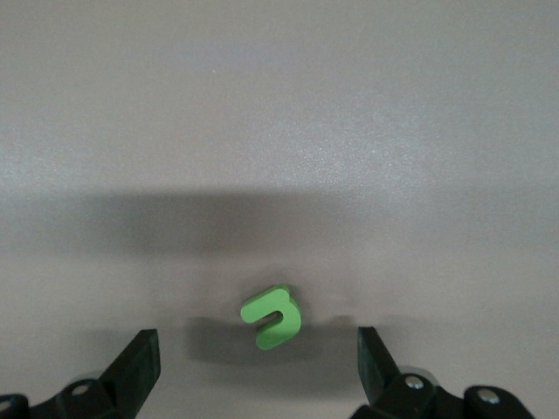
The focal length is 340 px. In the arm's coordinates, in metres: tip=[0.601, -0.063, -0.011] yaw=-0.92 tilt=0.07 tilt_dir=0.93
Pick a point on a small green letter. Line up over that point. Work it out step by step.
Small green letter: at (274, 300)
Going straight down, the gripper lands at: (259, 333)
Error right in the image ≈ 0.008 m
Error up in the image ≈ 0.020 m
Image right, in the arm's axes = (cos(yaw), sin(yaw)) = (cos(-0.92), sin(-0.92)) = (0.606, -0.796)
Image up, in the arm's axes = (-sin(yaw), cos(yaw)) = (0.796, 0.606)
Move = error right * image right + error up * image up = 0.008 * (0.606, -0.796) + 0.020 * (0.796, 0.606) = (0.021, 0.006) m
Goal = tip + move = (0.601, -0.063) + (0.021, 0.006) = (0.622, -0.057) m
Distance to move = sqrt(0.021^2 + 0.006^2) = 0.022 m
Lined up before moving (within 0.02 m)? 0.022 >= 0.02, so no
